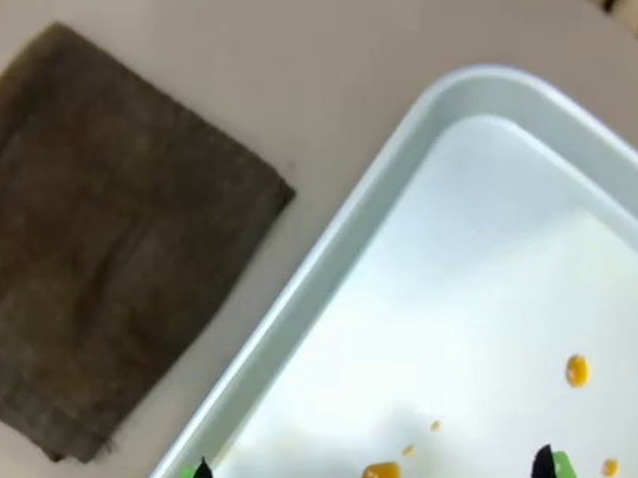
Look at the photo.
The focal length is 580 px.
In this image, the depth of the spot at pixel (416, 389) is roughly 9.5 inches.
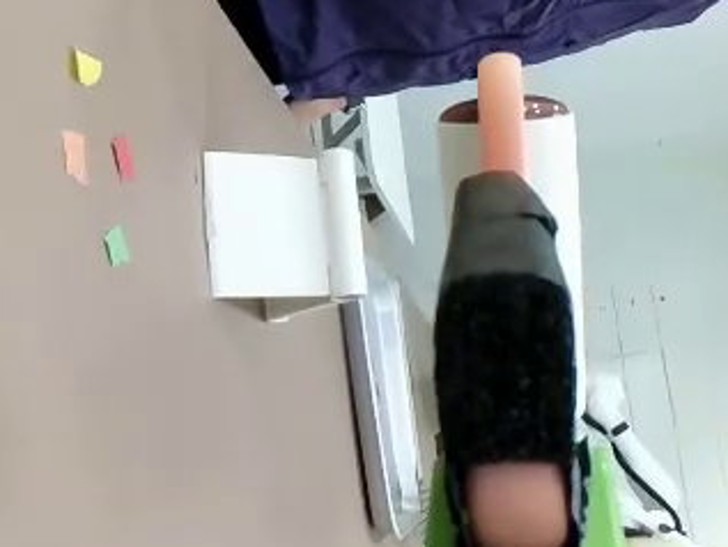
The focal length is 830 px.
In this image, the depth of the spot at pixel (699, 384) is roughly 144.0 inches.
